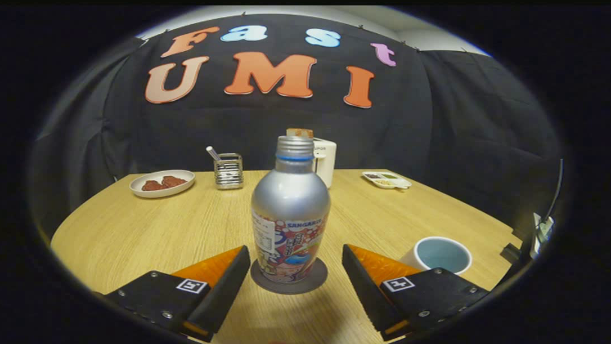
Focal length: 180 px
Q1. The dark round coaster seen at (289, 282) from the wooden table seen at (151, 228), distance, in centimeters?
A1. Just about 30.7 cm.

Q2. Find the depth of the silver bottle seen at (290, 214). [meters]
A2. Depth: 0.148 m.

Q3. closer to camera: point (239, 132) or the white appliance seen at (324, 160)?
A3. The white appliance seen at (324, 160) is nearer the lens.

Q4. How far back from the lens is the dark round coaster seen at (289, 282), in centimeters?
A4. I'd say 19.2 cm.

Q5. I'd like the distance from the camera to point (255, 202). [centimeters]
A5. Approximately 15.9 cm.

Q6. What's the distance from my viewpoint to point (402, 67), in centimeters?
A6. It's roughly 82.3 cm from the lens.

